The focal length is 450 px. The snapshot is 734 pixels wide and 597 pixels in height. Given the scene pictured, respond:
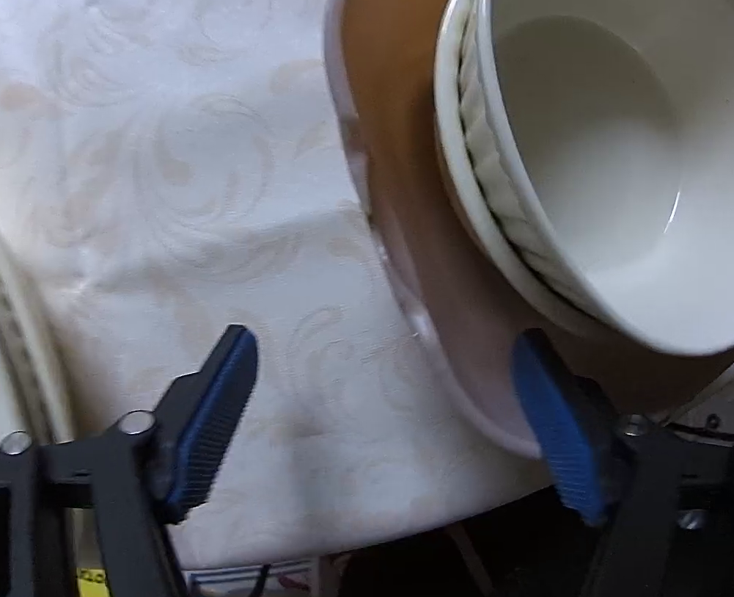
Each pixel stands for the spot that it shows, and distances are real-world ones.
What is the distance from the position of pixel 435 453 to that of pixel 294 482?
58mm

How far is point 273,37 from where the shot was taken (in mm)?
148

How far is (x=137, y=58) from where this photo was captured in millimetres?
141

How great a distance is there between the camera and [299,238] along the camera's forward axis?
160 millimetres

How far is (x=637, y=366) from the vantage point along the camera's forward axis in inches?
5.51

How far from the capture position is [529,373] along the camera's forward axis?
10.0 centimetres

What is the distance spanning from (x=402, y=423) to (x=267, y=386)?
0.178ft

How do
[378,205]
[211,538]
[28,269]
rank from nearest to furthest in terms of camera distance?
[378,205]
[28,269]
[211,538]

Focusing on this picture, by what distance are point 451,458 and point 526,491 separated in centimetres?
4.5

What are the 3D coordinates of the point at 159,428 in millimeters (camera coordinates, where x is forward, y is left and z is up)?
(78, 40, -26)

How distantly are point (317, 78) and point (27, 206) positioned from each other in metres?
0.13

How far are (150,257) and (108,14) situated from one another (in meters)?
0.10

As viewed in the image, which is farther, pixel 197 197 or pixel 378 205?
pixel 197 197

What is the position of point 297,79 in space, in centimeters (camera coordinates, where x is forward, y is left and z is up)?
(15.2, 2.7, 8.0)

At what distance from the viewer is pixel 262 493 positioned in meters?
0.17

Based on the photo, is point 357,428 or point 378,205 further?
point 357,428

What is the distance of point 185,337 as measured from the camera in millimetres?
160

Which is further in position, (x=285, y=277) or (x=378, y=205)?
(x=285, y=277)

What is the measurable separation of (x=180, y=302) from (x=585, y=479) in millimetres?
142

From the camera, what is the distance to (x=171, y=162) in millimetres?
150

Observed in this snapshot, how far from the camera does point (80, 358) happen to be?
6.09 inches

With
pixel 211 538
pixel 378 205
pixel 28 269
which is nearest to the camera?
pixel 378 205

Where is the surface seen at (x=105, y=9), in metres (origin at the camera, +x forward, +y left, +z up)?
(0.135, 0.113, 0.113)
